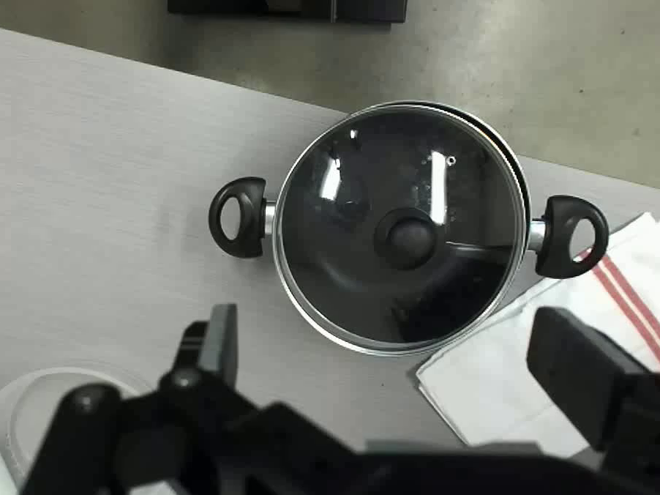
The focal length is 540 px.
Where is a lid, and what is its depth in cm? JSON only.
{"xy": [353, 285], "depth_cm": 61.6}
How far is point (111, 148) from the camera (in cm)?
62.6
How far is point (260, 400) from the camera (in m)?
0.70
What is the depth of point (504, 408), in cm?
66.7
